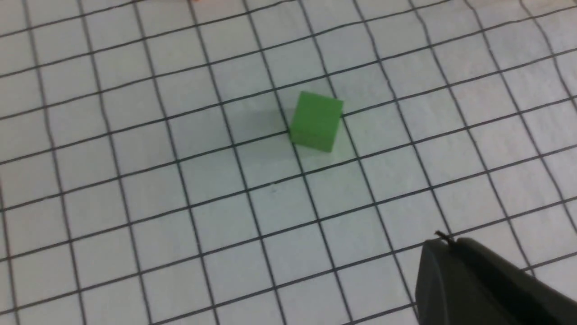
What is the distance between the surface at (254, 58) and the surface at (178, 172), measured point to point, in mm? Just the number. 121
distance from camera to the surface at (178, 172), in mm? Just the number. 336
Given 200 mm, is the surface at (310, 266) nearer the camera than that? No
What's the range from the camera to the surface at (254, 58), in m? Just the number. 0.363
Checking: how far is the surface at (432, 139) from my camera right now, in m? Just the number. 0.339
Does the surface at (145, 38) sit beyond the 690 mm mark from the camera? No
